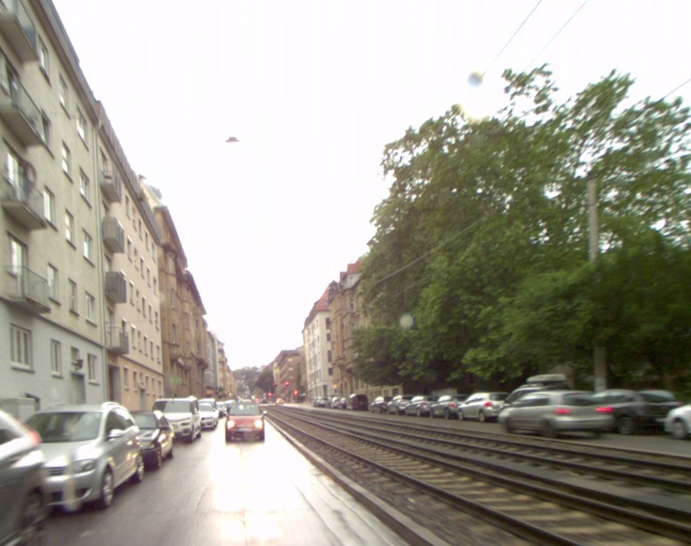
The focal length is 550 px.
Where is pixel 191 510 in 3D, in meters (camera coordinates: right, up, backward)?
(-2.35, -3.58, -7.57)

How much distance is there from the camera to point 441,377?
5164 centimetres

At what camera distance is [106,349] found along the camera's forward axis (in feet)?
80.3

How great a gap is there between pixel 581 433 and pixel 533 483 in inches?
250

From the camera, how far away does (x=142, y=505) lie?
7.77 meters

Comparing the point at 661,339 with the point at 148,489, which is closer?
the point at 148,489

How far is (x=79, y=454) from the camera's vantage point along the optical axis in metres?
7.08

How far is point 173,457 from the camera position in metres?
14.0

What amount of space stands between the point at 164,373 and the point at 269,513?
3681 cm

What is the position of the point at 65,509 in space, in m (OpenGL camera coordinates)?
(-3.75, -3.06, -6.30)

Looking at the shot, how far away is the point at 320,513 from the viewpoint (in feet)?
26.6

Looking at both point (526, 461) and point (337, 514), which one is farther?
point (526, 461)

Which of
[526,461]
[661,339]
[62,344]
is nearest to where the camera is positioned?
[526,461]

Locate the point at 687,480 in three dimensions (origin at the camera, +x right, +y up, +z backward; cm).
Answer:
(612, -383, -1060)

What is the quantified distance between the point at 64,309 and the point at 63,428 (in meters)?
12.9

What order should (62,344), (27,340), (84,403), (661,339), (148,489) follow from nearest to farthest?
(148,489)
(27,340)
(62,344)
(84,403)
(661,339)

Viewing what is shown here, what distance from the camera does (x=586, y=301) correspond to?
27.0 m

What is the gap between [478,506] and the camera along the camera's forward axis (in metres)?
8.81

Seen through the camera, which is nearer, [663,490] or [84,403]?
[663,490]

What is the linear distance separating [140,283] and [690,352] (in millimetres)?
29307

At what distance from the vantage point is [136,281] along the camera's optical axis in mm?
34078

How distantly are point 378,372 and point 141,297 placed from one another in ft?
72.1

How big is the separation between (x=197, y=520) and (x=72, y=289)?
16675 mm
